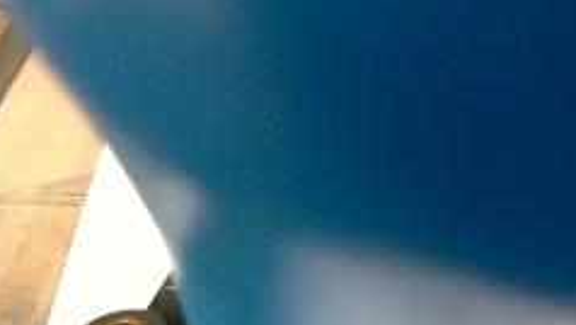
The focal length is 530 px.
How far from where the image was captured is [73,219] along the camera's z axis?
411 mm

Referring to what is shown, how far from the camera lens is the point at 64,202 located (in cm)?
42.0

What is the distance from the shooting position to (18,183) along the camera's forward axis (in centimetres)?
118.9

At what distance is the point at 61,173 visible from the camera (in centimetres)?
120.2

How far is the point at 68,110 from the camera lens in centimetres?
135.1

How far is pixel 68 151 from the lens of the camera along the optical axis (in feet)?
4.10

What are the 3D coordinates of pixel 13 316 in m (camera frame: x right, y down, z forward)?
(-0.192, 0.108, 0.376)

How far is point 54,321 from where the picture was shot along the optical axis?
228 mm

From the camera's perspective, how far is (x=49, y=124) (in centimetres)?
131.5

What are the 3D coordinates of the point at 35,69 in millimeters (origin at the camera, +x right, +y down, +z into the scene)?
(-661, -242, 1465)

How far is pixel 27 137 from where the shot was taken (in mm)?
1287

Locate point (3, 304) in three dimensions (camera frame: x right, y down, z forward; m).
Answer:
(-0.198, 0.100, 0.376)
